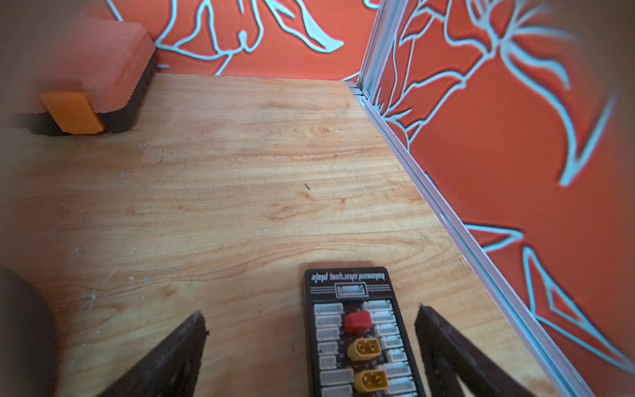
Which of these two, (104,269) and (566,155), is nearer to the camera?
(104,269)

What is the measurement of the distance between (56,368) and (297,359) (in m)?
0.138

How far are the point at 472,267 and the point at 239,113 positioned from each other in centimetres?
33.1

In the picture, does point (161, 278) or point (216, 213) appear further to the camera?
point (216, 213)

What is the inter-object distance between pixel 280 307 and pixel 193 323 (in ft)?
0.290

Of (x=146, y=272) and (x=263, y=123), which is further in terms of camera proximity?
(x=263, y=123)

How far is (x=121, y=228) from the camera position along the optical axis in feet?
0.609

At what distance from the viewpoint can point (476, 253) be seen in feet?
0.943

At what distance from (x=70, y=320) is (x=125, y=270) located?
36 mm

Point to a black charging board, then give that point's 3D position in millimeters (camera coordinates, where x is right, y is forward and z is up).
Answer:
(358, 336), at (31, 147, -88)

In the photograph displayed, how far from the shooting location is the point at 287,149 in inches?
11.30

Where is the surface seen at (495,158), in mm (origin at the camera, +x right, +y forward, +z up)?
(226, 270, 39)

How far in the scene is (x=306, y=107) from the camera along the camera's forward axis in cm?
36.3

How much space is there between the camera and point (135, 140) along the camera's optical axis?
0.253m

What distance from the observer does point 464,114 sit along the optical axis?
0.303 metres

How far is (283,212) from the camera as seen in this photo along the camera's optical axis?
8.76 inches

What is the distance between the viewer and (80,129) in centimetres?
23.3

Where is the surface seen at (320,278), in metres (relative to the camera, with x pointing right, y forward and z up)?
(0.008, 0.166, -0.059)
